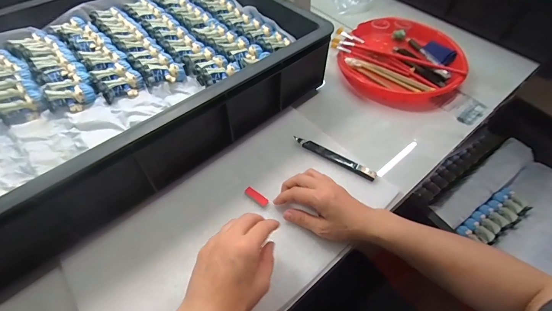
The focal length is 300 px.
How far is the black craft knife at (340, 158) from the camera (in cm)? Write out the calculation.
Edges: (293, 137), (375, 177)
Actual span parallel to the image plane ≈ 14.4 cm
Span in pixels = √((375 - 293)² + (177 - 137)²) = 91 px
Depth = focal length × actual span / span in pixels = 300 × 14.4 / 91 = 47.5 cm
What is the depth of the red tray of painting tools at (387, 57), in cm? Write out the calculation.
Edges: (332, 39), (461, 84)
Actual span parallel to the image plane ≈ 28.5 cm
Span in pixels = √((461 - 332)² + (84 - 39)²) = 137 px
Depth = focal length × actual span / span in pixels = 300 × 28.5 / 137 = 62.4 cm
